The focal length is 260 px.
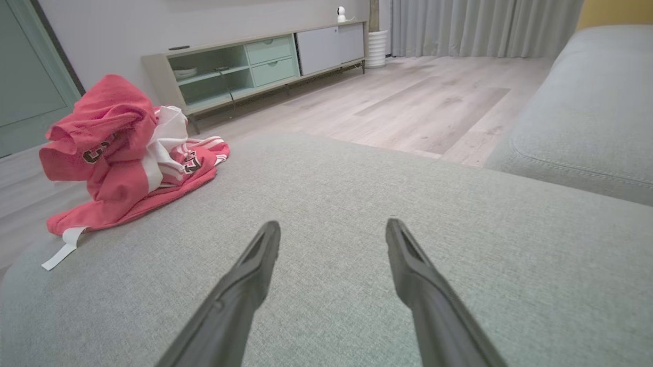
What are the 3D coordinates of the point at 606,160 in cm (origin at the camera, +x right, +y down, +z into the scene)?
(39.5, -3.4, 35.4)

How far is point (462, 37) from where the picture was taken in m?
3.143

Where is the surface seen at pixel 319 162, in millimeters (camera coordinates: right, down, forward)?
(-9, -30, 376)

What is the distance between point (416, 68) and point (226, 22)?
6.152 feet

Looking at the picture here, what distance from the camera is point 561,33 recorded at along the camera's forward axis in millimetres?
2543

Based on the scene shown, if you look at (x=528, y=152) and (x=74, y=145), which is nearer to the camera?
(x=74, y=145)

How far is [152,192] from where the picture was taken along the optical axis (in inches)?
12.89

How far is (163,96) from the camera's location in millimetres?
1828

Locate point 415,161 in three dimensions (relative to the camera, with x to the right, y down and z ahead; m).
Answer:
(0.123, -0.030, 0.364)

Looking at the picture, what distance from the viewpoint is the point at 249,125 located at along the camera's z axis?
6.093ft

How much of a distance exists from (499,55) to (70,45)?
3.714 meters

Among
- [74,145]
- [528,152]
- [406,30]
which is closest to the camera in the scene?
[74,145]

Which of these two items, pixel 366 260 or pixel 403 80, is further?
pixel 403 80

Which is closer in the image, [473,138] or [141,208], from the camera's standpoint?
[141,208]

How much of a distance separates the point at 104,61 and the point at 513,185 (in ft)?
7.276

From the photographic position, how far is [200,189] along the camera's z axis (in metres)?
0.353

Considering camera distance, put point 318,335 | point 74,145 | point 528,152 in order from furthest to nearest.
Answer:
point 528,152, point 74,145, point 318,335

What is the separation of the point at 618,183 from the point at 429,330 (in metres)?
0.459

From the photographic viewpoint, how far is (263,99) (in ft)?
7.963

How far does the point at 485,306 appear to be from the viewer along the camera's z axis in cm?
15.2

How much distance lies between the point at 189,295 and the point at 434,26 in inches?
155.13

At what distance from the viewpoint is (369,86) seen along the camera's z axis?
7.855 ft

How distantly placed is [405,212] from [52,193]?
185.6 centimetres
